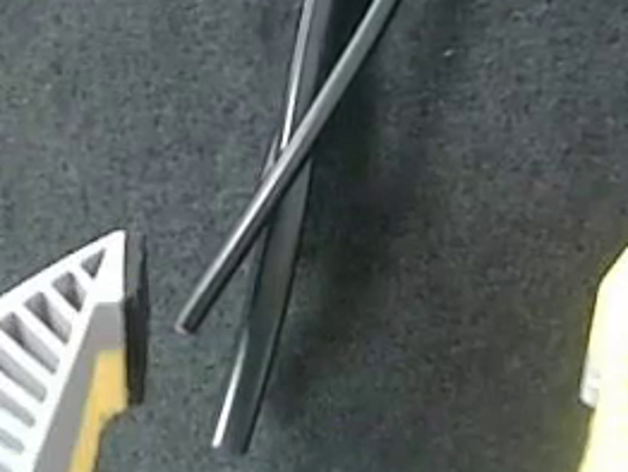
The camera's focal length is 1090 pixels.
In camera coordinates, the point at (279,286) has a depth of 15 centimetres.
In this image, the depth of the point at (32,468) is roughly 9 centimetres.
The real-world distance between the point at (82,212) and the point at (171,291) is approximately 2 centimetres.
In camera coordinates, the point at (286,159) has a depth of 15 centimetres.
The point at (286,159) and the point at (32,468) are 7 centimetres apart.
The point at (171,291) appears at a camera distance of 16 centimetres.
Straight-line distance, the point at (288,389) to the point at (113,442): 3 centimetres.
